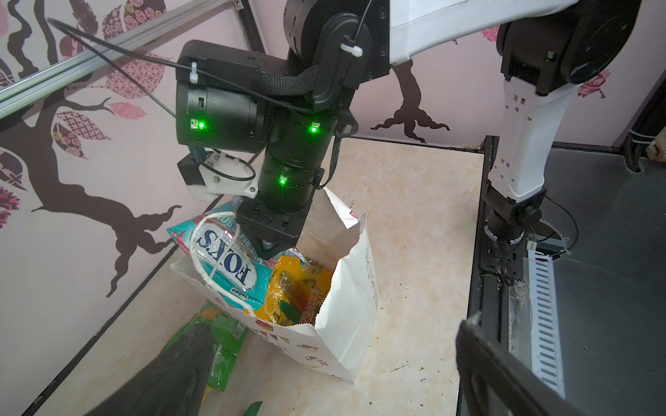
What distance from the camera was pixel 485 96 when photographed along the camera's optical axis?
653 millimetres

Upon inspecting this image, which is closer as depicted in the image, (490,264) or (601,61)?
(601,61)

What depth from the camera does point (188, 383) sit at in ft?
0.290

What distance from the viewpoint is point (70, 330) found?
0.555 m

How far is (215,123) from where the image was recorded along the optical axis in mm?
178

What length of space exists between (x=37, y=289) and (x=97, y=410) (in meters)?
0.692

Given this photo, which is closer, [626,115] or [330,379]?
[330,379]

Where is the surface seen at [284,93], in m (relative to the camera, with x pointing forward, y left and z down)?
(0.179, 0.036, -0.078)

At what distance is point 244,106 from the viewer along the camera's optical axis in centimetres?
18.0

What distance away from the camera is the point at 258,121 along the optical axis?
0.186 meters

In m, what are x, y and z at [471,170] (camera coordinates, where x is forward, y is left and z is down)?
(0.660, -0.367, -0.095)

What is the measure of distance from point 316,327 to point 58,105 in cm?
63.4

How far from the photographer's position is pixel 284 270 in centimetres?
50.1

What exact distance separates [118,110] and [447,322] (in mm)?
804

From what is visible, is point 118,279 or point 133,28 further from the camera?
point 118,279

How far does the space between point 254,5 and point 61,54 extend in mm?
504

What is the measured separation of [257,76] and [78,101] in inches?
22.47

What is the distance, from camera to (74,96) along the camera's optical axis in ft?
1.589

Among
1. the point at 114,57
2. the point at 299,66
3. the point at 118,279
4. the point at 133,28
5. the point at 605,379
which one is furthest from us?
the point at 118,279

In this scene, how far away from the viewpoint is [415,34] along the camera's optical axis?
179mm

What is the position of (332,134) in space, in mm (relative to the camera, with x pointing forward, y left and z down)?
(218, 0, -61)

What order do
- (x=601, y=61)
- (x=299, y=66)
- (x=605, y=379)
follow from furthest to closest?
(x=605, y=379), (x=601, y=61), (x=299, y=66)

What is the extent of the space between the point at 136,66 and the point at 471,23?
0.700 metres
